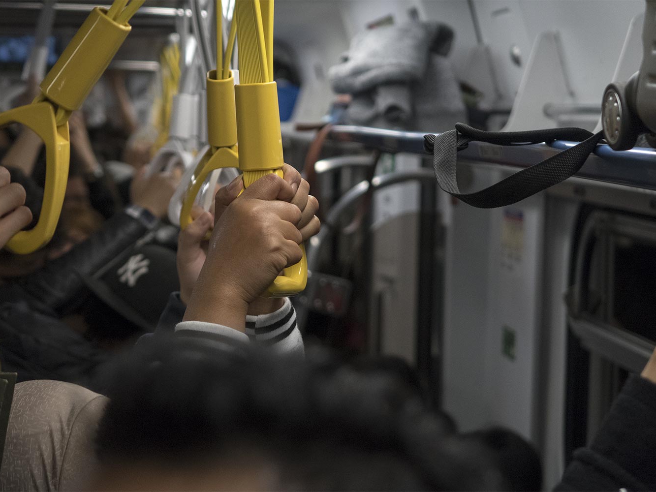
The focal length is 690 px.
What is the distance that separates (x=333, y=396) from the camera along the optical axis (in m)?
0.43

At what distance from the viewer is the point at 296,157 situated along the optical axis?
405cm

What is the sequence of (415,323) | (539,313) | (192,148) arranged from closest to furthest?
(192,148) → (539,313) → (415,323)

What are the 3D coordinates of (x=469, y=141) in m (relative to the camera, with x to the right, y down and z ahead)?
(0.14, -0.10, 0.68)

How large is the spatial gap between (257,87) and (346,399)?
292mm

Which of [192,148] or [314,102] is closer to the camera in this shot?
[192,148]

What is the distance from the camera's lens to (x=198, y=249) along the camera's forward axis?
85 cm

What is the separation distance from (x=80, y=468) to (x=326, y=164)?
6.55 feet

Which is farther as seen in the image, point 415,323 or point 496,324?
point 415,323

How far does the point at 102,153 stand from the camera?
13.5 feet

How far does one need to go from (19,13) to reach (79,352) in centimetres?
119

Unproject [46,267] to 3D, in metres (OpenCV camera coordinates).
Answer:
(-0.61, 0.05, 1.47)

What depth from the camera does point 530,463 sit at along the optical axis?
2.07 metres

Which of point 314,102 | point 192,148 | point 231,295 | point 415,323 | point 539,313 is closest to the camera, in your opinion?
point 231,295

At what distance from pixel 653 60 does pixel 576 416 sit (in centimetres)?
175

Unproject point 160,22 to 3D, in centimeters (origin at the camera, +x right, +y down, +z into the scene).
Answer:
(-47, -62, 191)

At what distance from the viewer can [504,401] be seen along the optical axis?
254 centimetres

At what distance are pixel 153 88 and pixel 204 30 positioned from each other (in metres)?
3.68

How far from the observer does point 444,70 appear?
6.23ft

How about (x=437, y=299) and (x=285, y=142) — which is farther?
(x=285, y=142)

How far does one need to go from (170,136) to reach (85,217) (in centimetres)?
122

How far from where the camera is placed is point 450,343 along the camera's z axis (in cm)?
285

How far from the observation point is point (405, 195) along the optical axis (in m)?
3.31
